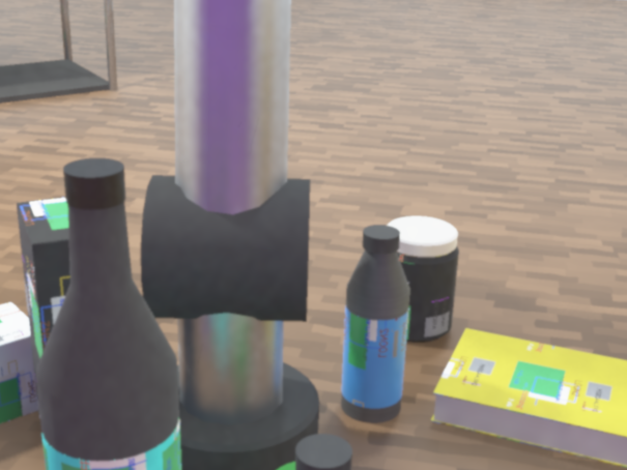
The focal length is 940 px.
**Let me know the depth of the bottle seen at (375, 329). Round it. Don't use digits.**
Thirty inches.

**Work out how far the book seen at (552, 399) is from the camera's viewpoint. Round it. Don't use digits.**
Thirty-one inches.

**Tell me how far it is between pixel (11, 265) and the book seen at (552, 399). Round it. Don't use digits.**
Twenty-four inches.

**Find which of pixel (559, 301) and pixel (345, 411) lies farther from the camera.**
Pixel (559, 301).

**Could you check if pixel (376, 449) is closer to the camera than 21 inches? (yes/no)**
No.

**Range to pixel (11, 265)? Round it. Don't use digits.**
Forty-two inches.

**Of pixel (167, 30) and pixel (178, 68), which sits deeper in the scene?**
Pixel (167, 30).

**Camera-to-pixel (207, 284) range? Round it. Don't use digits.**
Twenty-six inches.

